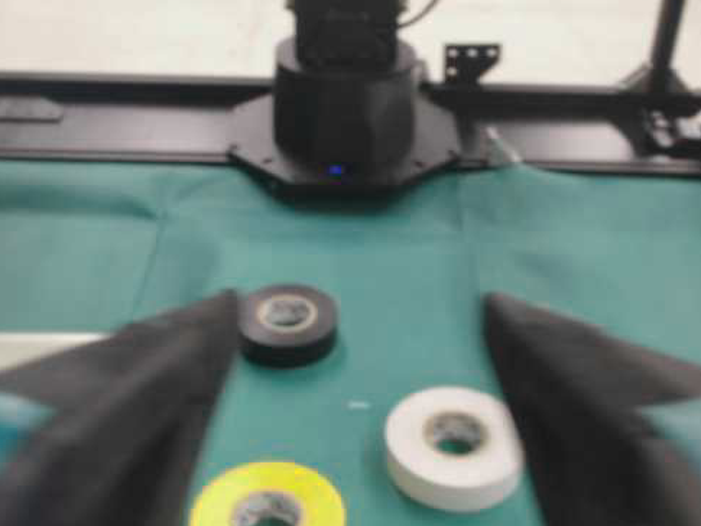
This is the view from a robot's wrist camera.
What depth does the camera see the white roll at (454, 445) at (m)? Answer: 0.522
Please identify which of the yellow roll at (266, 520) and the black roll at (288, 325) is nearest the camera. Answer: yellow roll
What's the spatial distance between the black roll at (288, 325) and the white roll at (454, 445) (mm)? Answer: 132
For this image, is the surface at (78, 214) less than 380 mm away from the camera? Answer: no
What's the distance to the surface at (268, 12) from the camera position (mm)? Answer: 2999
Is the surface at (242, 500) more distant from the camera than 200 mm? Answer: yes
